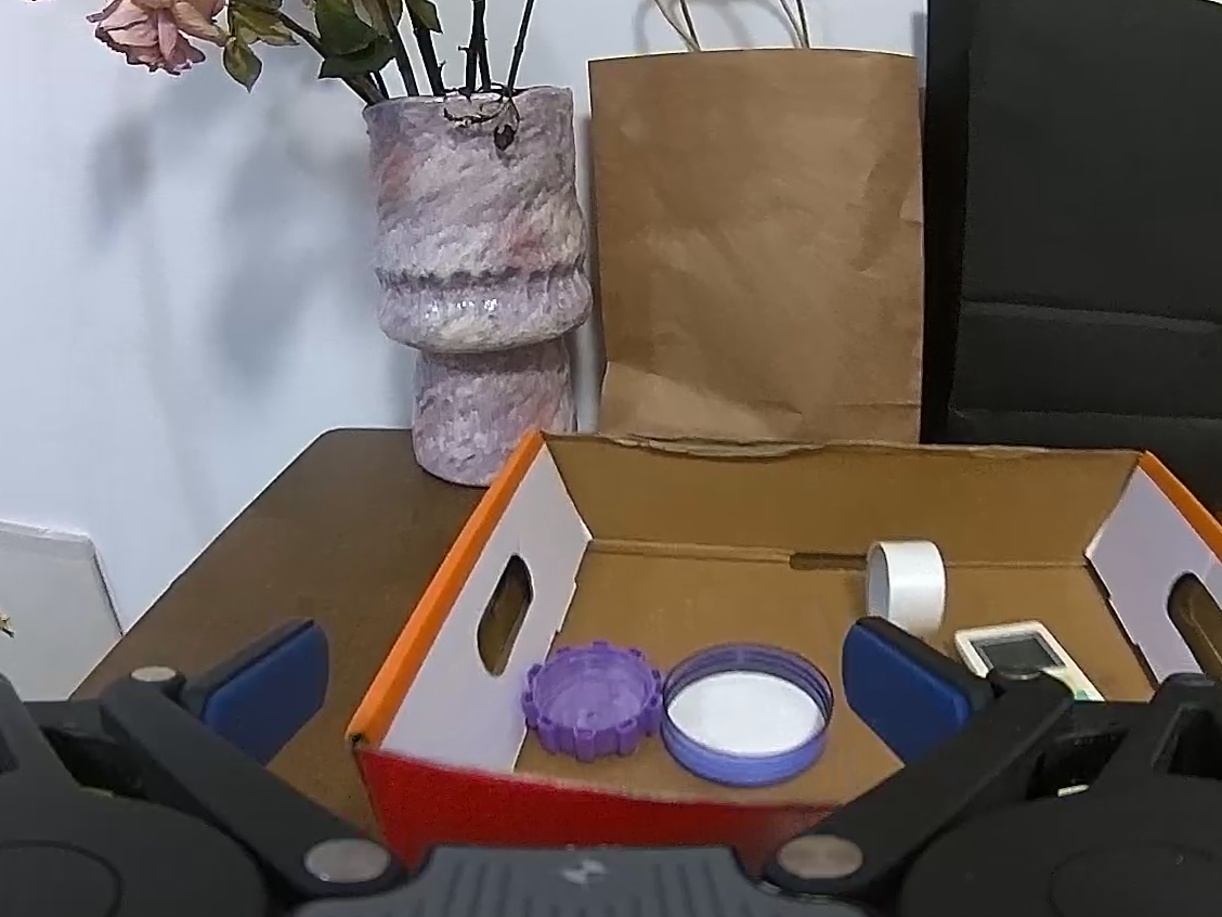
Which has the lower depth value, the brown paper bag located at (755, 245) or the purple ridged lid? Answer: the purple ridged lid
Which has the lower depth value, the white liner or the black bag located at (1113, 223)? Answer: the white liner
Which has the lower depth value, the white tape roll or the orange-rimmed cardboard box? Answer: the orange-rimmed cardboard box
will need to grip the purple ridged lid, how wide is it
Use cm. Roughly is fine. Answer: around 5 centimeters
